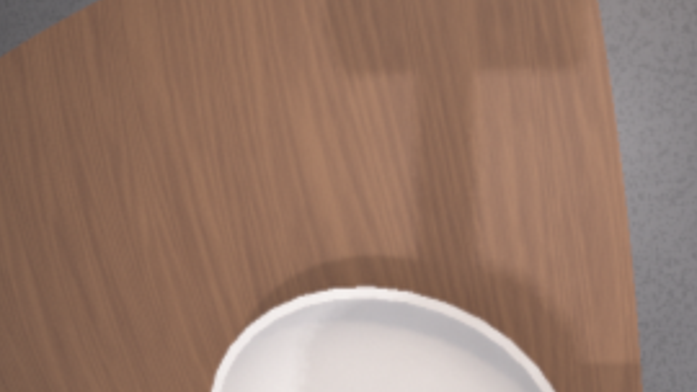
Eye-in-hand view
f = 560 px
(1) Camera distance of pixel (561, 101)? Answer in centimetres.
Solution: approx. 16 centimetres
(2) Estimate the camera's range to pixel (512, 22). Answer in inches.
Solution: approx. 6 inches
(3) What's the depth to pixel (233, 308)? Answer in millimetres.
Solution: approx. 201 millimetres
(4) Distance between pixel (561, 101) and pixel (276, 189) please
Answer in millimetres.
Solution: approx. 95 millimetres
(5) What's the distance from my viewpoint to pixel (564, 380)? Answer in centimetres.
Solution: approx. 17 centimetres
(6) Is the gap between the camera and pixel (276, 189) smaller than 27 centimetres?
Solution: yes
